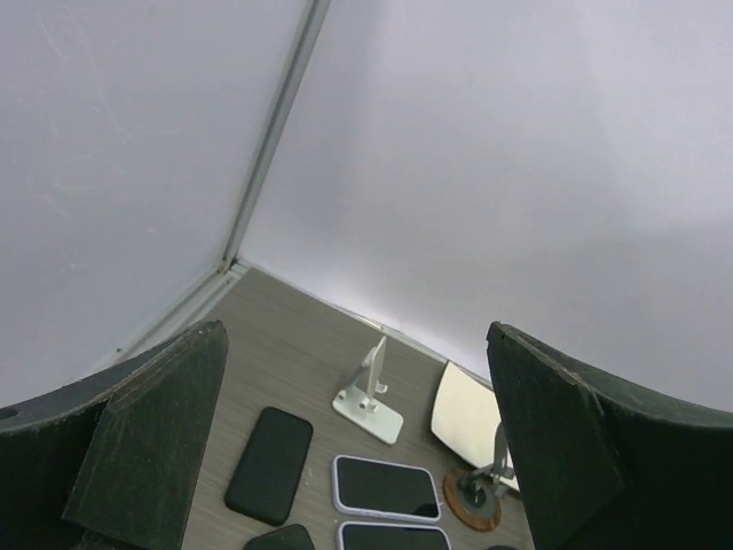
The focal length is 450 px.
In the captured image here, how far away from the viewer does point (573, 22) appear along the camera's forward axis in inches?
25.58

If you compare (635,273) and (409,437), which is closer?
(409,437)

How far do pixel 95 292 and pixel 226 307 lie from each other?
26.5 centimetres

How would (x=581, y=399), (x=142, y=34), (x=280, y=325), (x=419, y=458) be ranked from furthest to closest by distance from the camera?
(x=280, y=325)
(x=419, y=458)
(x=142, y=34)
(x=581, y=399)

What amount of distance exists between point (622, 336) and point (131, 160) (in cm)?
87.0

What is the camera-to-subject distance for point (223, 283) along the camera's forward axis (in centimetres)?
82.5

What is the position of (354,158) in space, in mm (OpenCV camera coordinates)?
(-23, -210, 797)

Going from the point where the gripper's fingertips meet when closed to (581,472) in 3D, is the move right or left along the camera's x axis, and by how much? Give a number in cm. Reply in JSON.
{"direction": "right", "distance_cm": 4.5}

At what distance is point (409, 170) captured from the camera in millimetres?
790

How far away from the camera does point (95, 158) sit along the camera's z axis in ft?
1.276

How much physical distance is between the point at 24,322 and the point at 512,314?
2.506ft

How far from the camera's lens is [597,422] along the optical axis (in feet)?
0.268

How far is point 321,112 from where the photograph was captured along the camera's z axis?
0.771 m

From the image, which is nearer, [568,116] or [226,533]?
[226,533]

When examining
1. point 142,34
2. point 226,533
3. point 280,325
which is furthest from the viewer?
point 280,325

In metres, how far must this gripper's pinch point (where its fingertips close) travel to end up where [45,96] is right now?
0.308

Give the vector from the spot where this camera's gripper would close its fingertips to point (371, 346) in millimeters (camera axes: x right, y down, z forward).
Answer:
(11, 111, 692)

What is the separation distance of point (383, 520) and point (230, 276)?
0.508 m

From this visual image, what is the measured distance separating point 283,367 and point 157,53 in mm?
456

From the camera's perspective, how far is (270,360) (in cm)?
69.8

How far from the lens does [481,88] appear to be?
711 mm

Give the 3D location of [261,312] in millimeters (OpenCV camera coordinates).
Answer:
(-184, 60, 781)

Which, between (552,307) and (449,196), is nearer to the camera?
(449,196)

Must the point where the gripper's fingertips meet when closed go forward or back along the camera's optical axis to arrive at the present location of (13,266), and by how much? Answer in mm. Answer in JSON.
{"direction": "forward", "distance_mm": 207}

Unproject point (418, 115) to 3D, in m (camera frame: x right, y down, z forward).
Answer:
(0.085, -0.270, 0.746)

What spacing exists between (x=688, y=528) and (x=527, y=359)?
0.055 m

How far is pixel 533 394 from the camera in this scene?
112 mm
